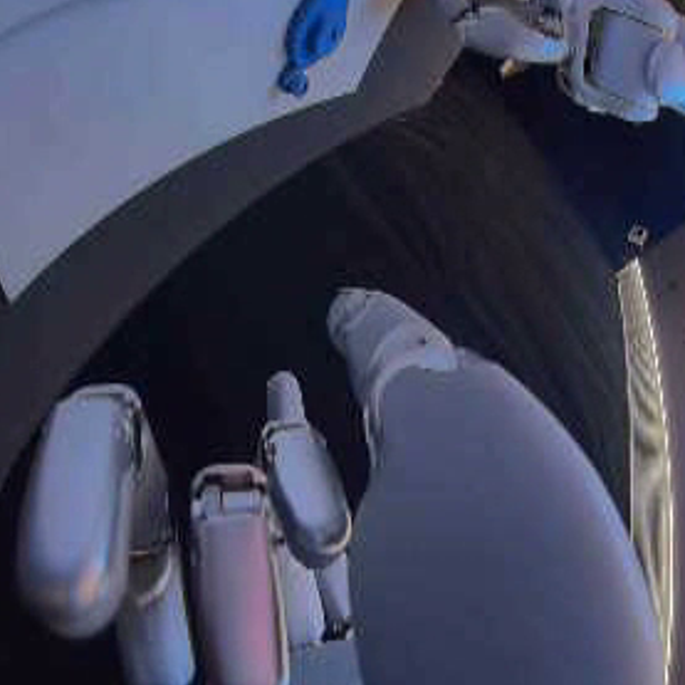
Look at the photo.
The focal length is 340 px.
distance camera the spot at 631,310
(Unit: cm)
198.9 cm.

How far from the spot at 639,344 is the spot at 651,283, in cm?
49.6 cm.

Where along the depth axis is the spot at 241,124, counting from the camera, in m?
0.252 m.

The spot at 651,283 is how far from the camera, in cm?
189.5 cm.

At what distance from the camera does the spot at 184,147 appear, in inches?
8.3 in.

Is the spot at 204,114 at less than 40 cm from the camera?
Yes.

